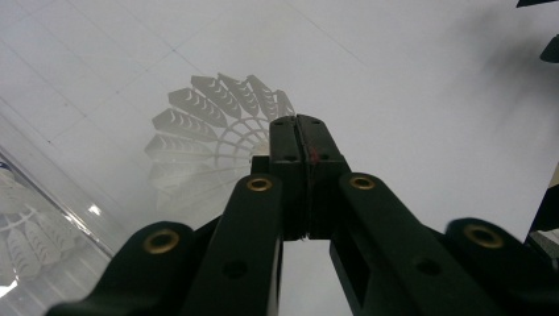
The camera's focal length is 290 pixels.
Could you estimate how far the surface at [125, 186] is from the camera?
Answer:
roughly 8.1 inches
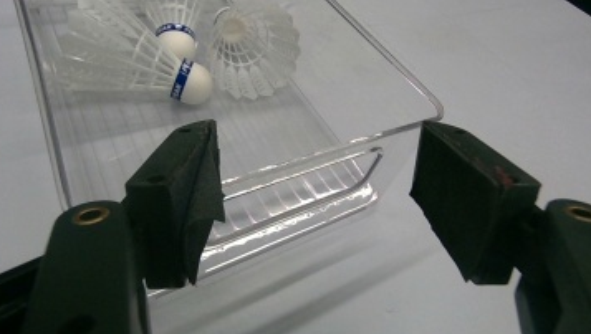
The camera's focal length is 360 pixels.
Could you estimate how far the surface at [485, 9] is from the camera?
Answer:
roughly 18.4 inches
